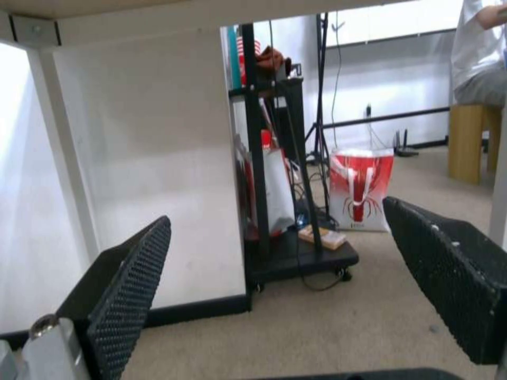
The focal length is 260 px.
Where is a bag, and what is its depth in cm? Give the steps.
Pixel: (359, 172)
Edge pixels: (330, 189), (386, 190)
Apparent span = sqrt((386 - 330)**2 + (190 - 189)**2) = 56 px
Real span ~ 26.2 cm
Depth = focal length * real span / apparent span = 260 * 26.2 / 56 = 121.6 cm
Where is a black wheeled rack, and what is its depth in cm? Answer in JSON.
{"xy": [280, 257], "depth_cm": 100.5}
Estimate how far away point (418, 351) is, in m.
0.67
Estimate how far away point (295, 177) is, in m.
1.24
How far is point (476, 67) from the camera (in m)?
1.67
